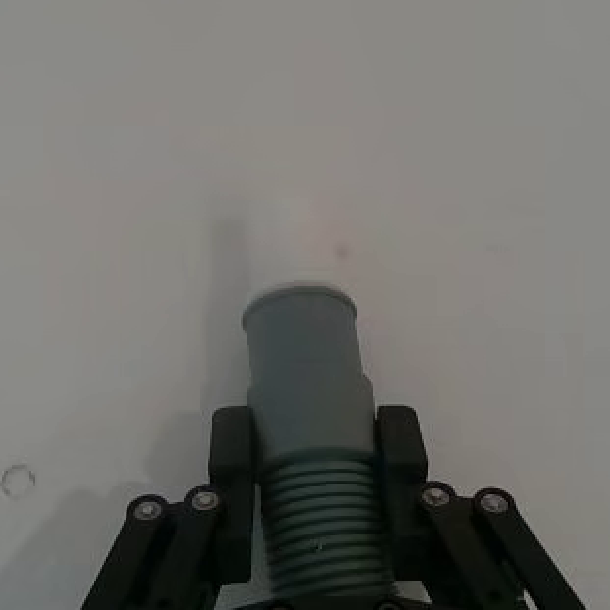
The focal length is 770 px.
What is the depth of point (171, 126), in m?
0.214
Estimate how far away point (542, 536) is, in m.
0.174
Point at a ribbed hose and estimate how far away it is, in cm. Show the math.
Location: (316, 532)
Endpoints: (259, 449), (374, 436)
Size in the image = √((374 - 259)² + (449 - 436)²) = 116 px
Physical size ≈ 2.3 cm
Distance = focal length · physical size / size in the image = 770 · 2.3 / 116 = 15.3 cm
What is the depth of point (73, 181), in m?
0.204
